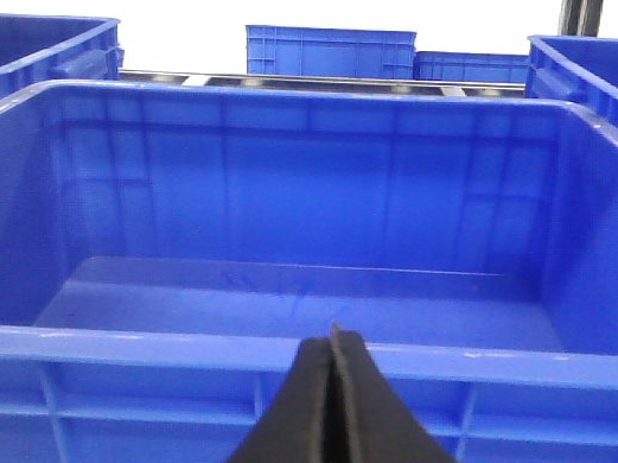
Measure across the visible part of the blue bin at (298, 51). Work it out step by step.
True size ≈ 42.3 cm
Opposite edges: (247, 49), (413, 56)
Apparent size = √((413 − 247)² + (56 − 49)²) = 166 px
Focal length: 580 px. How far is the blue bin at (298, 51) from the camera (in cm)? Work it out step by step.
Depth = focal length × true size ÷ apparent size = 580 × 42.3 ÷ 166 = 147.8 cm
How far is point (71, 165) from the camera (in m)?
0.485
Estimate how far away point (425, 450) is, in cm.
7.4
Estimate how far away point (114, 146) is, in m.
0.483
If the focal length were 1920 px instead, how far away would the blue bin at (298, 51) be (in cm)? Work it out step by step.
Depth = focal length × true size ÷ apparent size = 1920 × 42.3 ÷ 166 = 489.3 cm
